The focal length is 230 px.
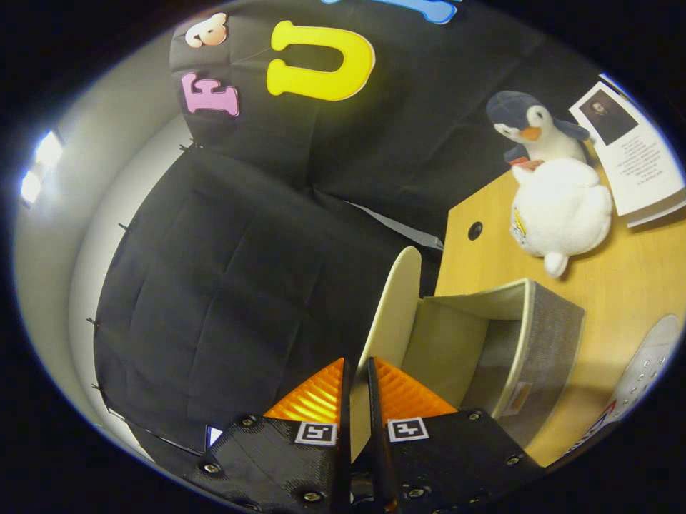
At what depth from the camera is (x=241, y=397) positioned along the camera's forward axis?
0.781 meters

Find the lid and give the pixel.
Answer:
(391, 306)

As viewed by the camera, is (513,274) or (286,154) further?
(286,154)

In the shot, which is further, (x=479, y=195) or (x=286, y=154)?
(x=286, y=154)

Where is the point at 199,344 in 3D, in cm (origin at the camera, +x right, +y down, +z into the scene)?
(-64.7, 43.6, 83.6)

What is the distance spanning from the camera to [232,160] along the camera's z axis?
109.3cm

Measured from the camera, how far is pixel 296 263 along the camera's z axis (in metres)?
1.018

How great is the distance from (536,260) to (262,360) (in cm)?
100.9

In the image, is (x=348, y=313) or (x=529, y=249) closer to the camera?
(x=529, y=249)

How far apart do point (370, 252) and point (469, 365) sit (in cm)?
76.5

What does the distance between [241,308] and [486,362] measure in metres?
0.934

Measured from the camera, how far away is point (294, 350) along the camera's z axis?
0.895m

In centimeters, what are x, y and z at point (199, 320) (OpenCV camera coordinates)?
(-65.5, 31.6, 87.9)

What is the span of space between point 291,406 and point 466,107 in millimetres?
642

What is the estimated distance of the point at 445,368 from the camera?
28.8cm

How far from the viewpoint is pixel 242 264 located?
1002 millimetres

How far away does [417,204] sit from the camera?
0.859 m

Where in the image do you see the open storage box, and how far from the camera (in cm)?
(534, 343), 12.6 cm

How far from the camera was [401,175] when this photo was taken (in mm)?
751
